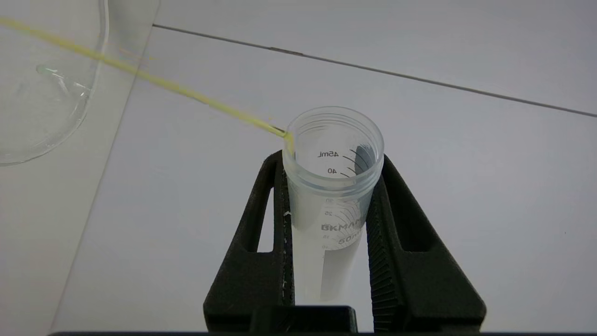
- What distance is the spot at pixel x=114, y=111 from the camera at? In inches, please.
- 12.9 inches
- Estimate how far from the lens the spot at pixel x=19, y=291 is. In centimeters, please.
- 23.1 centimeters
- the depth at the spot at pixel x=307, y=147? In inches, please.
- 6.6 inches
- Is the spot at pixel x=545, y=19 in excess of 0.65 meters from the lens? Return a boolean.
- false
